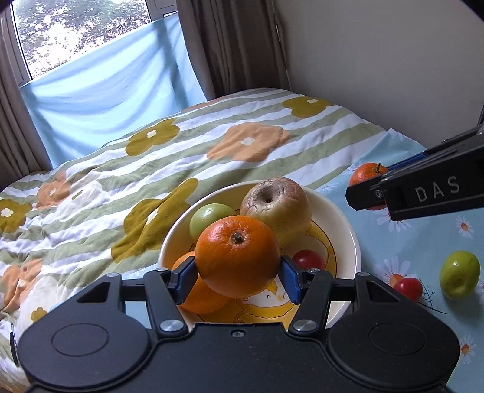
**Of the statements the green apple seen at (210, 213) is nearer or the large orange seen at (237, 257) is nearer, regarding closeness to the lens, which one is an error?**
The green apple is nearer

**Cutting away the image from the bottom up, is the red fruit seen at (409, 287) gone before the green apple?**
Yes

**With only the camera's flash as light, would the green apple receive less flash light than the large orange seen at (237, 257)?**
Yes

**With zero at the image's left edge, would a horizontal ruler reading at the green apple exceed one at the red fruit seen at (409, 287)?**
No

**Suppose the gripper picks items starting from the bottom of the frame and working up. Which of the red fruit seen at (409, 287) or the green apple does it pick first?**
The red fruit

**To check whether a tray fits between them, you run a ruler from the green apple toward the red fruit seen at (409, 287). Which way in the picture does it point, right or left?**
Right

